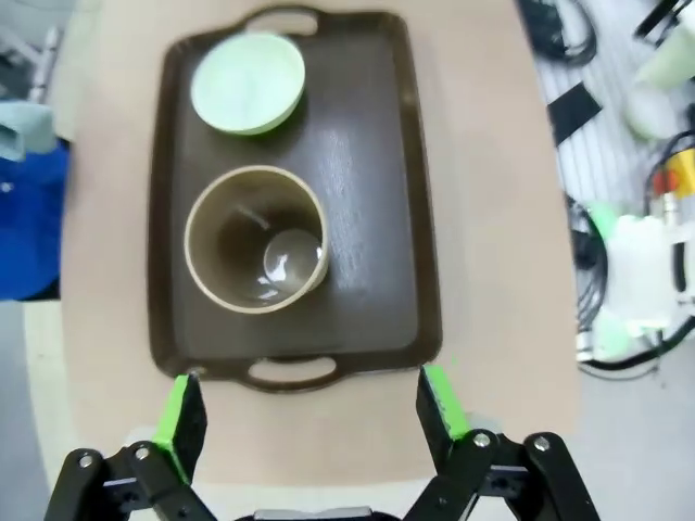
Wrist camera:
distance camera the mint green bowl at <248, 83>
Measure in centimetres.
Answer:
Maybe 35.4 cm.
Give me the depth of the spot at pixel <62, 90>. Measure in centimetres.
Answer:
I'd estimate 140.2 cm.
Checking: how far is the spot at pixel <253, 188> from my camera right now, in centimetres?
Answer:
It's about 26.0 cm away.
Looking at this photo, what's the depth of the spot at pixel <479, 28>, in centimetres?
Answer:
Somewhere near 40.4 cm.
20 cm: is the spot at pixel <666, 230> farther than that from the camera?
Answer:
Yes.
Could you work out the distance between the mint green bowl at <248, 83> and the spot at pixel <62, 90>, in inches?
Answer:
Best guess: 68.6 in.
